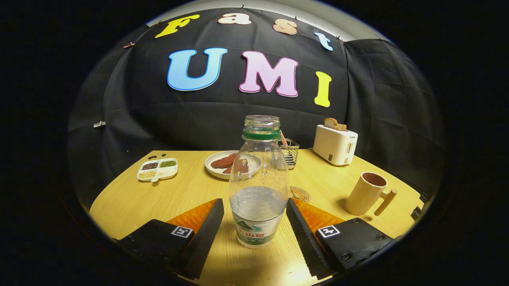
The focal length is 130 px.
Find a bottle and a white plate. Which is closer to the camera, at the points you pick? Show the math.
Bottle: pixel (259, 174), depth ≈ 9.8 cm
White plate: pixel (216, 172), depth ≈ 34.9 cm
Compare the depths: 9.8 < 34.9
Closer: bottle
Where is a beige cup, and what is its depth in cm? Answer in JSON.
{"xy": [361, 201], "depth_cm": 18.1}
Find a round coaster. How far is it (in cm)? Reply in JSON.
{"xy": [299, 194], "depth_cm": 28.9}
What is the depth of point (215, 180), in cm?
34.0
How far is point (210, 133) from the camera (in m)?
0.586
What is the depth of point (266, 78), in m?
0.571
